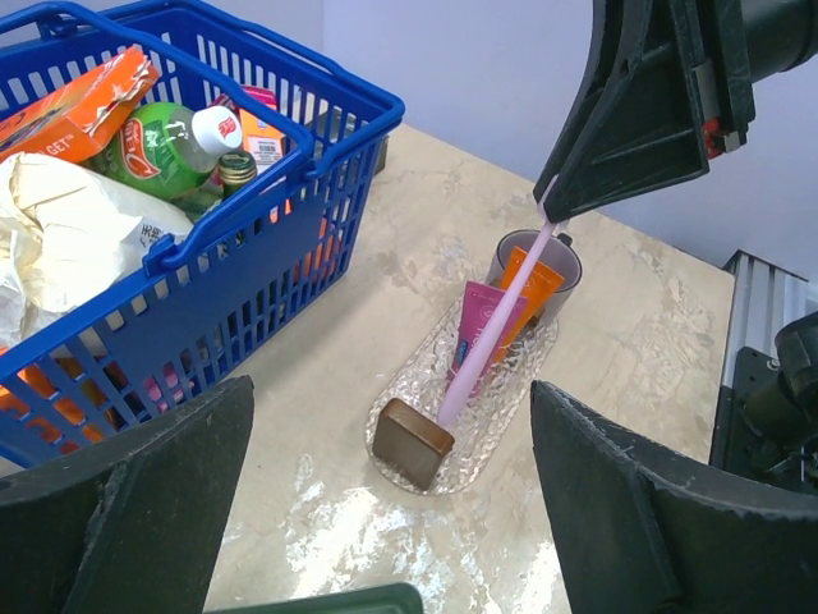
sideways move to the blue plastic shopping basket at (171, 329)	16.0 centimeters to the left
the blue plastic shopping basket camera range	34.2 centimeters
